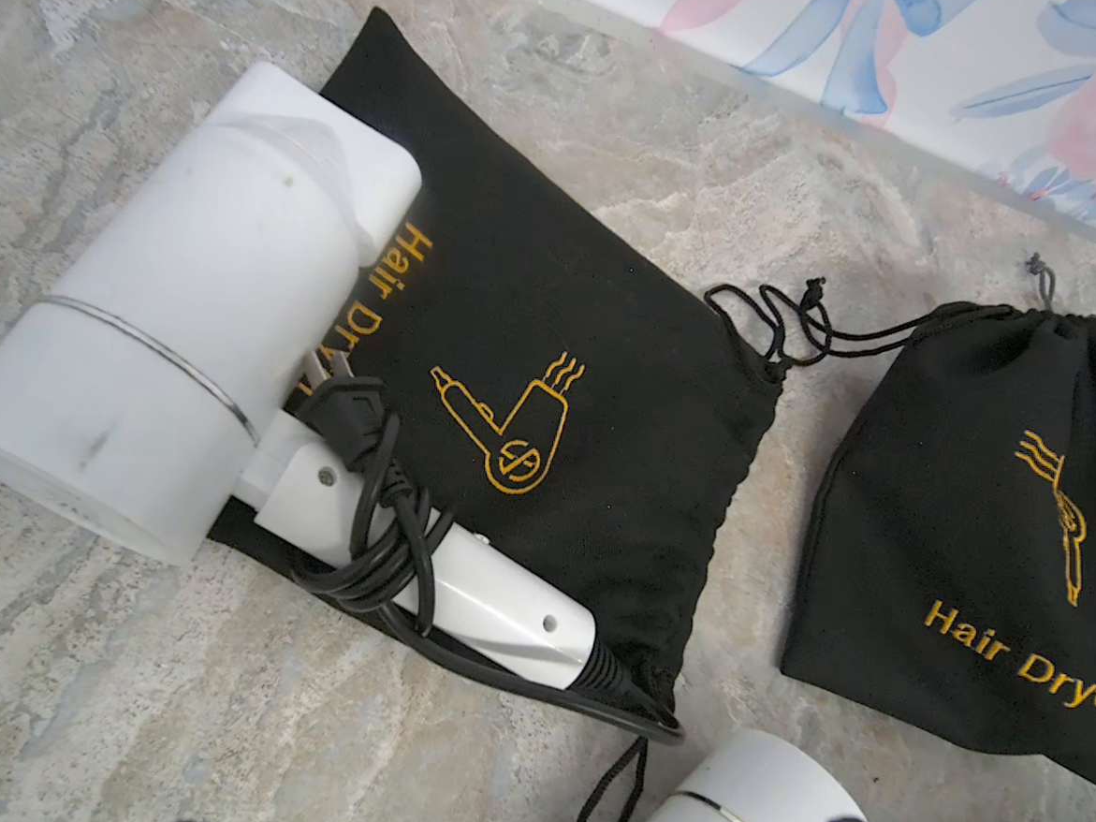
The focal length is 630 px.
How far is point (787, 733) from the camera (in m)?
0.294
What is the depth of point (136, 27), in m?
0.248
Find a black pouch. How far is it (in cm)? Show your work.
Location: (985, 574)
Edges: (923, 727), (971, 303)
Size in pixels = √((971 − 923)² + (727 − 303)²) = 427 px
True size ≈ 19.8 cm
Depth = focal length × true size ÷ size in pixels = 630 × 19.8 ÷ 427 = 29.2 cm
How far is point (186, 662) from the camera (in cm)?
20.6
